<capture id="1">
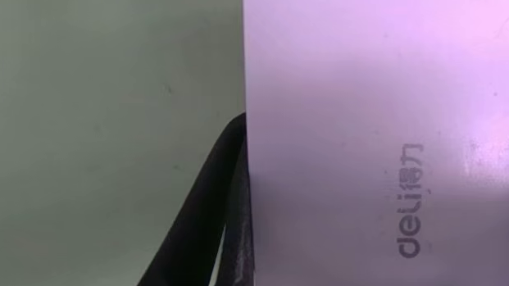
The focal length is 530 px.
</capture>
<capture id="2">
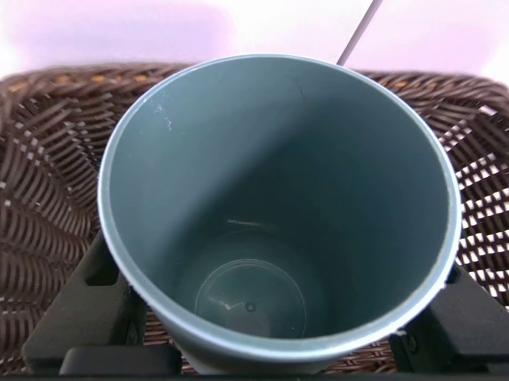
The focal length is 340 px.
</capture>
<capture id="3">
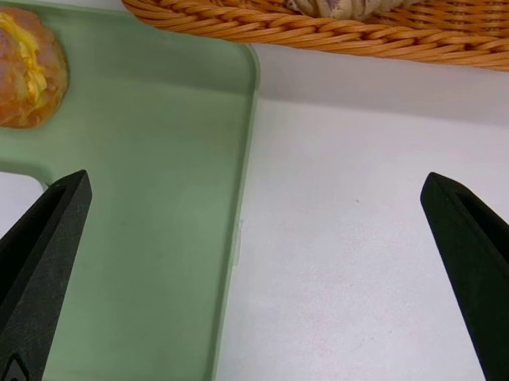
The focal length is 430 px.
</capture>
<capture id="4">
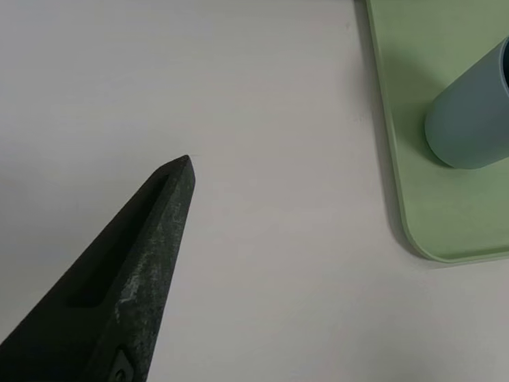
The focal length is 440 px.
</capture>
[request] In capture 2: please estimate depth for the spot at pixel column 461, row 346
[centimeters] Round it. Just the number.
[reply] 7
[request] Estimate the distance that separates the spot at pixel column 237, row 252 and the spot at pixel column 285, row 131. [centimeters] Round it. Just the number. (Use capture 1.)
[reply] 3
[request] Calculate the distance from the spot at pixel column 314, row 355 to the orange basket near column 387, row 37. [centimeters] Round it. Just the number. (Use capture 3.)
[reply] 20
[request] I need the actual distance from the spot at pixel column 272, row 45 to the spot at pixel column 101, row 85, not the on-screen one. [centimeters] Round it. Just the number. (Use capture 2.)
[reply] 9
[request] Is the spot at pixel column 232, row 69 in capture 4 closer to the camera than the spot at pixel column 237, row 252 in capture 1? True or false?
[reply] false
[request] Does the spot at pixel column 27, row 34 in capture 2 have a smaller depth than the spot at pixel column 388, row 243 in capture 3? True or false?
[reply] true
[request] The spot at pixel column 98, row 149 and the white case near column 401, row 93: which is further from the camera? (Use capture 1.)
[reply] spot at pixel column 98, row 149
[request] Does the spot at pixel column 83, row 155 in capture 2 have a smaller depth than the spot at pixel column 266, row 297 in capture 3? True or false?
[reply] true
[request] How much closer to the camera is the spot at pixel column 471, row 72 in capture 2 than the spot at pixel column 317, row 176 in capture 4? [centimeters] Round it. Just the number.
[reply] 10
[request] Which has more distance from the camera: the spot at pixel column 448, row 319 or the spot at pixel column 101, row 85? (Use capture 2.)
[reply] spot at pixel column 101, row 85
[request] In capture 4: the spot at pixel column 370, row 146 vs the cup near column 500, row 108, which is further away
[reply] spot at pixel column 370, row 146
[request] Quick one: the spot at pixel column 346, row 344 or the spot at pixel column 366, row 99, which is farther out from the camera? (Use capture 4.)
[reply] spot at pixel column 366, row 99
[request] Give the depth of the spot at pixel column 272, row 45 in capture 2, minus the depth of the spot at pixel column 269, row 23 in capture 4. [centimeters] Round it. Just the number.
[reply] -17
